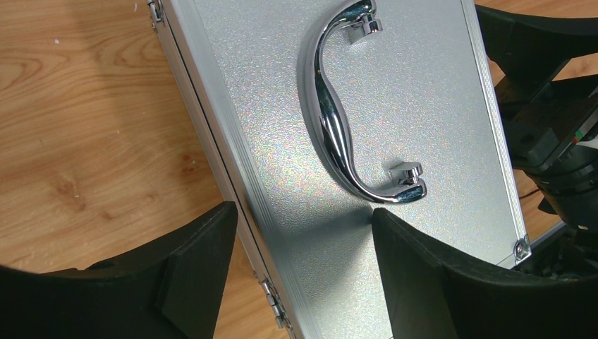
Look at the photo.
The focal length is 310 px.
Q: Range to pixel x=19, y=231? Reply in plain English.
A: The depth is 22.7 cm.
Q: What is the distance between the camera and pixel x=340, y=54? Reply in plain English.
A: Looks like 14.0 cm.
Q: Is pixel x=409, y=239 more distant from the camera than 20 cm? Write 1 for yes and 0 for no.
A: 0
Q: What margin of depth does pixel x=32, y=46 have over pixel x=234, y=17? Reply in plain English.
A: About 10.4 cm further away.
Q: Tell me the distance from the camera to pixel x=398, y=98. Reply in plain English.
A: About 15.3 cm.
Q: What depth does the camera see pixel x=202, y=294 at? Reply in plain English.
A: I'd estimate 10.3 cm.
